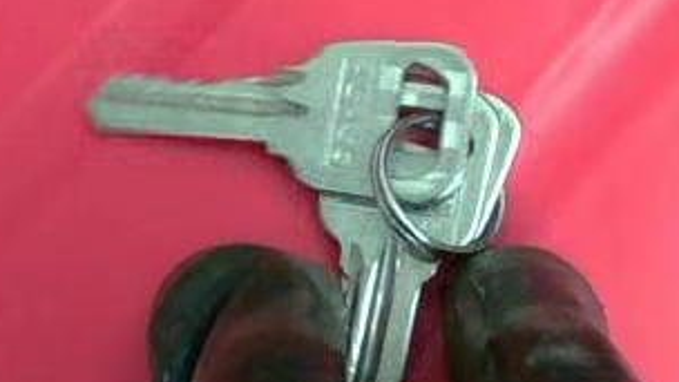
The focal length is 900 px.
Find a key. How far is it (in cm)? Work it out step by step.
Position in the image: (322, 110)
Edges: (94, 123), (472, 123)
Span in the image = 472 - 94 = 378 px
Physical span ~ 4.6 cm
Depth = focal length * physical span / span in the image = 900 * 4.6 / 378 = 11.0 cm
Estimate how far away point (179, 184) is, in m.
0.11
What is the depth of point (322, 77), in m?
0.11
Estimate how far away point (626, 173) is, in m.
0.11
